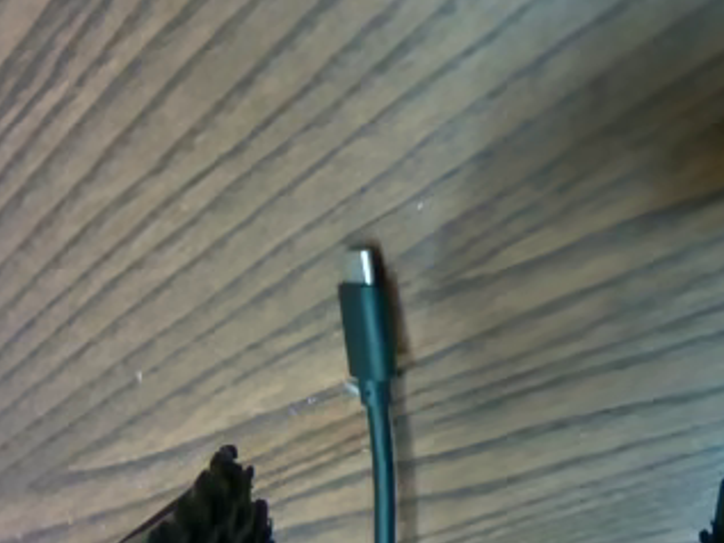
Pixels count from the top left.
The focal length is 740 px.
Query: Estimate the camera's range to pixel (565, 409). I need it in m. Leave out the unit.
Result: 0.149
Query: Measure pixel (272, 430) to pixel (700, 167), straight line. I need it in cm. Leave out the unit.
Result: 11.8
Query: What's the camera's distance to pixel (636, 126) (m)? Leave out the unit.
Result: 0.124
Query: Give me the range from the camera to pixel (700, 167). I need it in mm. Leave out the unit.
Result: 121
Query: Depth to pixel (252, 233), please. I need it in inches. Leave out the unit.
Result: 6.7
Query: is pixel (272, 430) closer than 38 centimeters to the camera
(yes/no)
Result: yes
